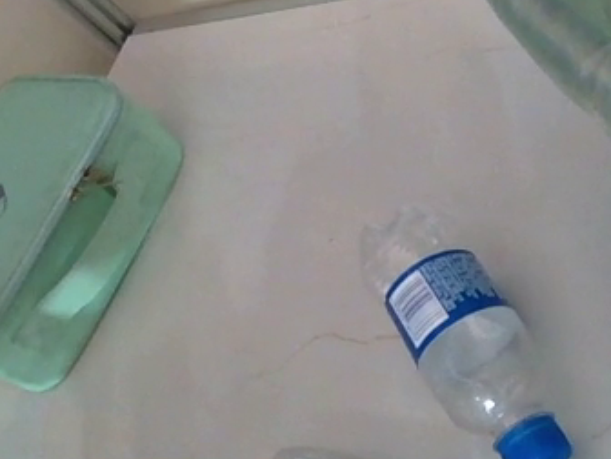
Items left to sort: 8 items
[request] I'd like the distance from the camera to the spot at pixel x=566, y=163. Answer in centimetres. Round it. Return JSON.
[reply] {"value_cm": 42}
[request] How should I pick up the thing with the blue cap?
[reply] Grip it gently so it doesn't crumple
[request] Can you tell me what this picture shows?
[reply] A clear bottle with a blue label and blue cap lies on a whitish surface, with a pale green object with a handle-like opening at the left and a greenish see-through item at the top right.
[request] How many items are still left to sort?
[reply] 8 items
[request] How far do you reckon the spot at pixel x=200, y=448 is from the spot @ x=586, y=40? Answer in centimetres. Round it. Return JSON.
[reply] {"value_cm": 42}
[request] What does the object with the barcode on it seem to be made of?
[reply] Clear, thin plastic
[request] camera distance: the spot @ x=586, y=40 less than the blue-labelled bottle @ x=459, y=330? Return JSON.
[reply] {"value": true}
